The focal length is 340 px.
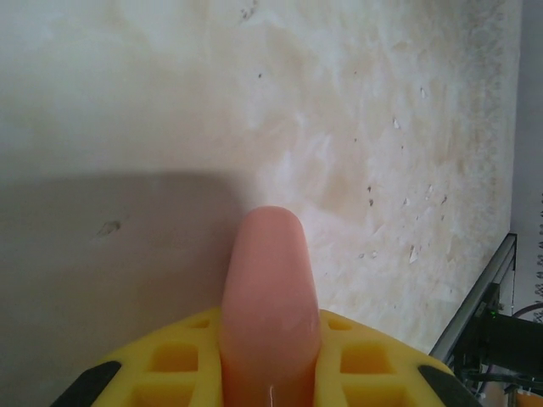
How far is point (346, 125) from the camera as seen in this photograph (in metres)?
0.163

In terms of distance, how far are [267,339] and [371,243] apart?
143 mm

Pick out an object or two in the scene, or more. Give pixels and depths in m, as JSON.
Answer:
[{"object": "pink case", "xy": [270, 288], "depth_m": 0.067}]

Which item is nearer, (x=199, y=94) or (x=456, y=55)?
(x=199, y=94)

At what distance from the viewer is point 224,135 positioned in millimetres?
109

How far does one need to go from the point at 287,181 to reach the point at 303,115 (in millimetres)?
29

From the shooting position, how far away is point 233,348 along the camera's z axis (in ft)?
0.202

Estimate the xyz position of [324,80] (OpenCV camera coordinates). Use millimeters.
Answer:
(26, -56, 147)

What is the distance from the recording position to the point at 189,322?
0.252 ft

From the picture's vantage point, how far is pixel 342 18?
154 mm

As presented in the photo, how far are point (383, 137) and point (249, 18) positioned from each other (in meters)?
0.111

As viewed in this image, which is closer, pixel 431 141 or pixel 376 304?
pixel 376 304

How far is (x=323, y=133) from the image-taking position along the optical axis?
5.87 inches

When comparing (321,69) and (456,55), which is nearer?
(321,69)

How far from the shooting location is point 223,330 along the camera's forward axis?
0.211 ft

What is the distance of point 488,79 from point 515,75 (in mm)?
193

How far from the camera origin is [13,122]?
69 mm

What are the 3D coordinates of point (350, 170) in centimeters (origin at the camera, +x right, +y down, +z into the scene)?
(4.3, -1.8, 16.8)
